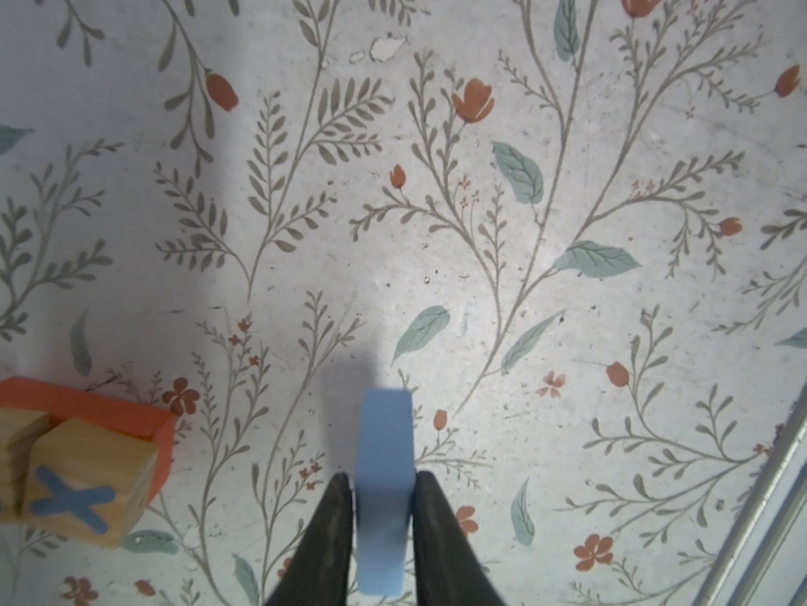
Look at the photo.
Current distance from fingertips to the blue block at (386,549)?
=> 1.3 centimeters
